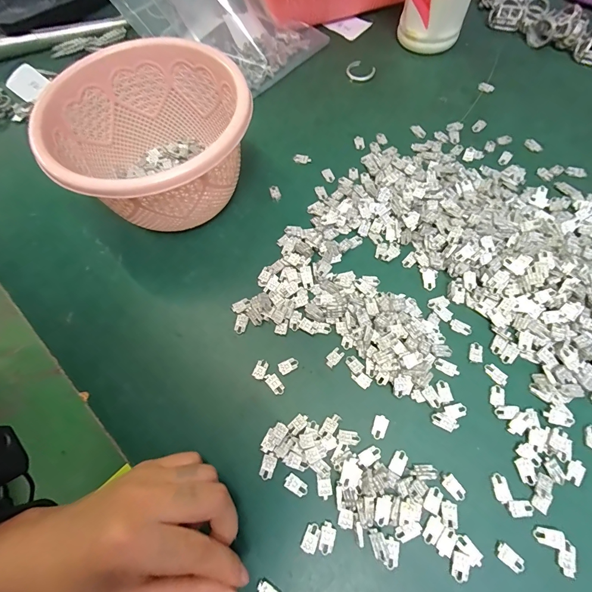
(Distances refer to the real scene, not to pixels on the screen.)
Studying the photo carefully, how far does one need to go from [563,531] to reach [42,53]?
2.177ft

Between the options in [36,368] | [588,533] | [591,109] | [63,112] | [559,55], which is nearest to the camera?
[588,533]

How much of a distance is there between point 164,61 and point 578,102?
0.393 metres

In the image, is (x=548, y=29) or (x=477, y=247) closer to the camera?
(x=477, y=247)

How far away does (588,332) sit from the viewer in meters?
0.239

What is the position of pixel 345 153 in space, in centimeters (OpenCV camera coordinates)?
(4.7, -13.6, 32.3)

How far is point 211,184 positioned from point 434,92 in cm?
26.9

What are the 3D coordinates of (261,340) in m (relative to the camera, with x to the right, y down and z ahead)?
(-0.026, 0.034, 0.251)

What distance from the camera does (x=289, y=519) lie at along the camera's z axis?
0.664ft

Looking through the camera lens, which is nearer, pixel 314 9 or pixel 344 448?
pixel 344 448

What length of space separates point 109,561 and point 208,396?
10.5cm

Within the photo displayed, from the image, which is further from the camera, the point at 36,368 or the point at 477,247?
the point at 36,368

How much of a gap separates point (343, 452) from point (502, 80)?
0.400 metres

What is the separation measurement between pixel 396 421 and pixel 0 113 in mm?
491

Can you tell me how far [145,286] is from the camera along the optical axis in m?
0.268

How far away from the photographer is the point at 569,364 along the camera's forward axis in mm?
230

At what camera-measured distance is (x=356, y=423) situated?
0.732 feet

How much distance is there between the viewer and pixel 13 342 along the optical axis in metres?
1.030

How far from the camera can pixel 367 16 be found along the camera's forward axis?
1.362ft

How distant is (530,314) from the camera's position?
24.7cm

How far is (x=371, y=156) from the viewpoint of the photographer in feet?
1.045

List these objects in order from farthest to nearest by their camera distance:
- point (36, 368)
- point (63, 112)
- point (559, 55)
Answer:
point (36, 368) > point (559, 55) > point (63, 112)

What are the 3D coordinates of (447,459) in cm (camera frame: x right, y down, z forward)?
(9.5, 10.3, 21.4)
